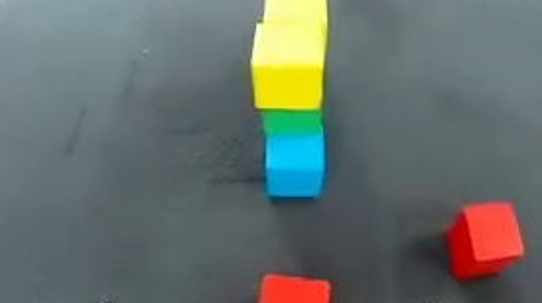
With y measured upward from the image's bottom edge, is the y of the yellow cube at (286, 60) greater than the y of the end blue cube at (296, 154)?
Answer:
yes
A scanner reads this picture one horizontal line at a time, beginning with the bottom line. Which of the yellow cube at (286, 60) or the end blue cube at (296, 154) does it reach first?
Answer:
the end blue cube
